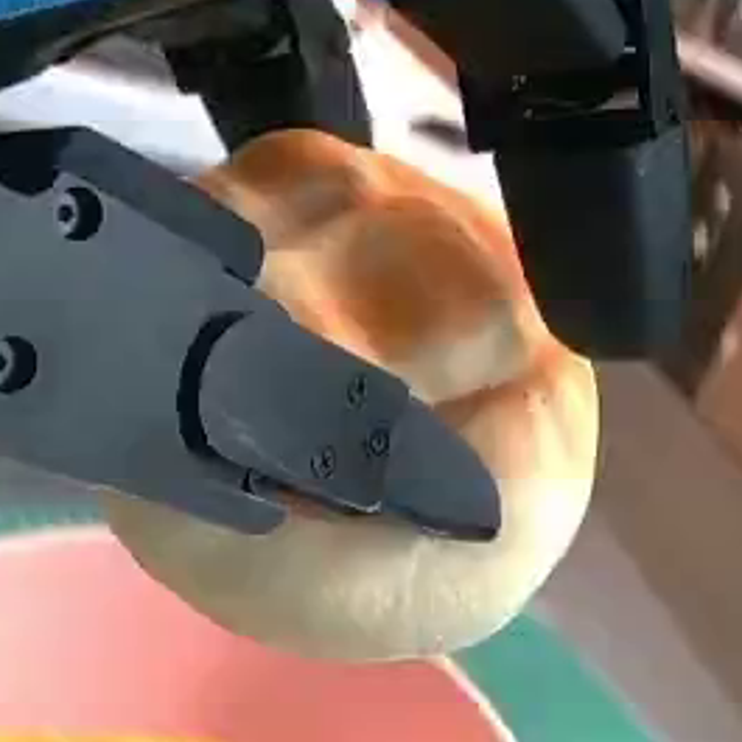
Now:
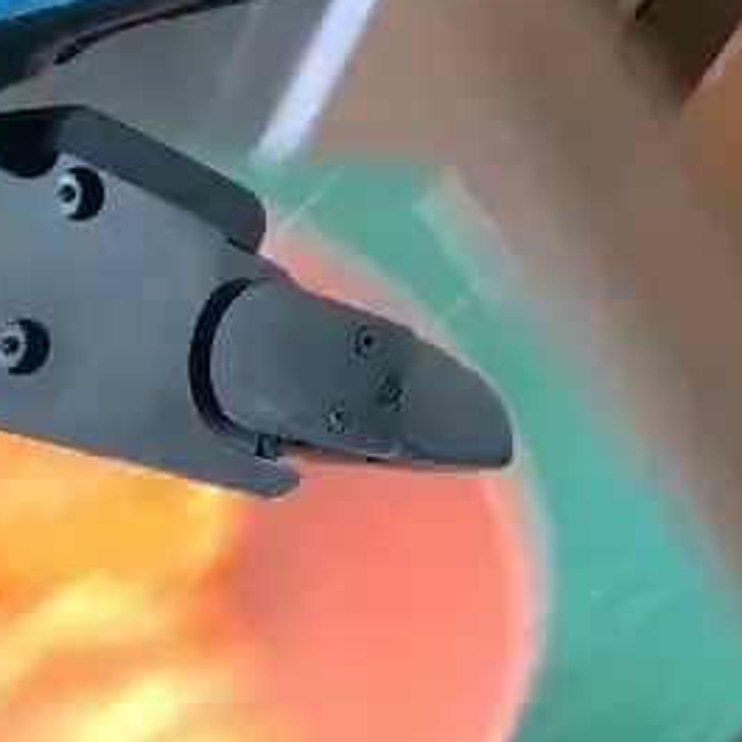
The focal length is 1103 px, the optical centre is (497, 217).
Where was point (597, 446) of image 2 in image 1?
[639, 735]
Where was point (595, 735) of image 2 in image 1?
out of view
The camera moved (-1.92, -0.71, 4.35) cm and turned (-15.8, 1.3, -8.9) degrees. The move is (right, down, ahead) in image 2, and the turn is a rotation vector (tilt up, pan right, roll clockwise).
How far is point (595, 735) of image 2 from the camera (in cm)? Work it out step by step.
In image 1: out of view, so can't triangulate
Depth ≈ 37.4 cm
